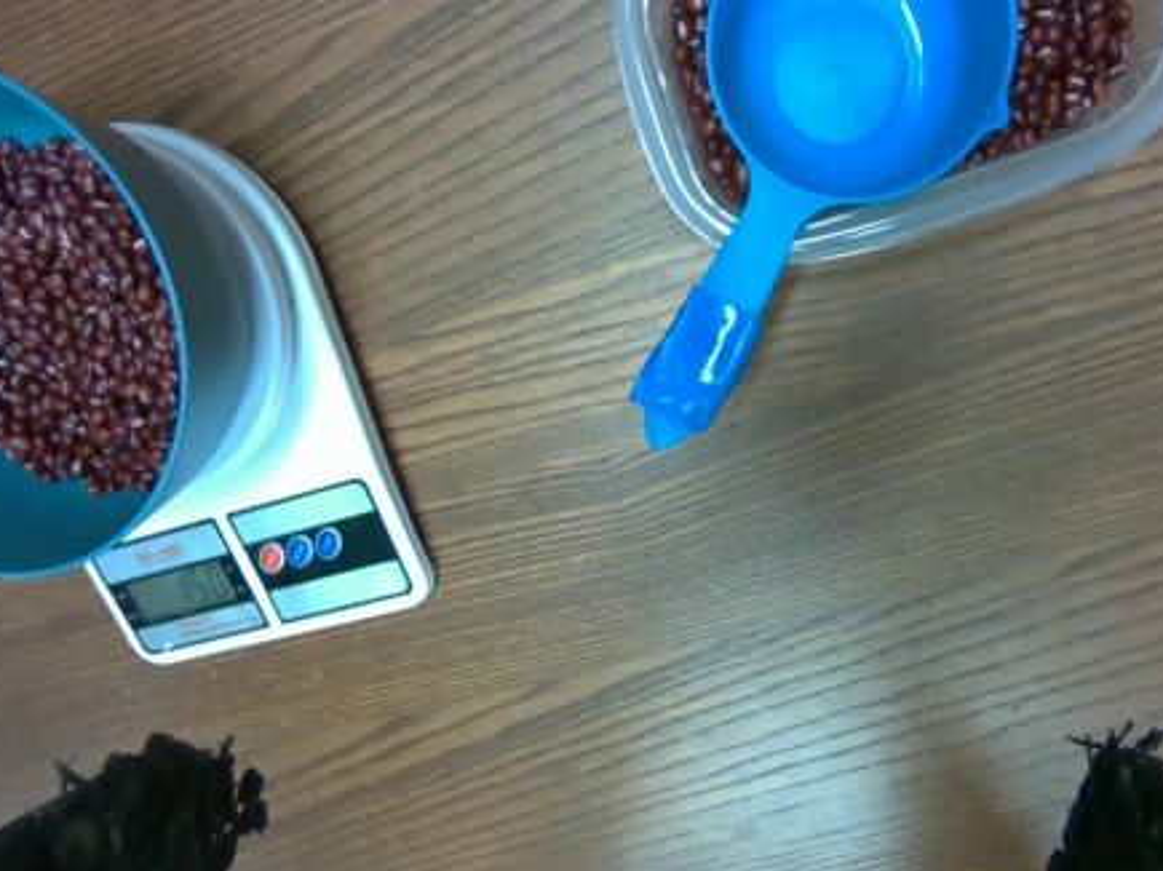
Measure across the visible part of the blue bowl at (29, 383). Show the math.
Actual size: about 16.4 cm
Edge pixels: (29, 92), (29, 575)
Size in the image = 575 - 92 = 483 px
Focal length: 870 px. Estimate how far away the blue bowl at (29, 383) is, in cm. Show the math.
Distance from the camera = focal length * actual size / size in the image = 870 * 16.4 / 483 = 29.5 cm
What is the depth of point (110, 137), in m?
0.268
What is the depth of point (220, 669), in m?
0.413
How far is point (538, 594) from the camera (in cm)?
38.0
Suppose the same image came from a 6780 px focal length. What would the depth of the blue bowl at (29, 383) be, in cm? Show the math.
Distance from the camera = focal length * actual size / size in the image = 6780 * 16.4 / 483 = 230.2 cm
